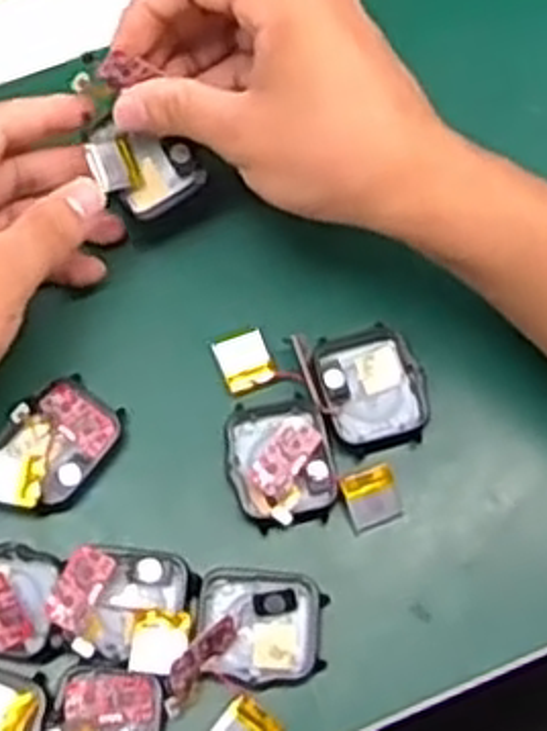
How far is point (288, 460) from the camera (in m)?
0.43
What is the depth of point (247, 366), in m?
0.45
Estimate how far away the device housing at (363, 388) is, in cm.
44.4
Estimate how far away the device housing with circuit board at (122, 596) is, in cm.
41.2
